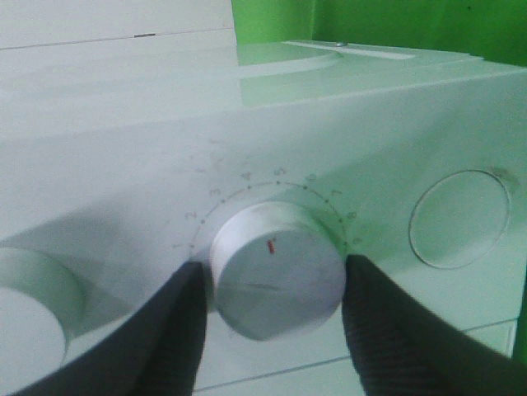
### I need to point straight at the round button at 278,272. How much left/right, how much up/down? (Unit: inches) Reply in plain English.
Jog 0.1 in right and 0.5 in up.

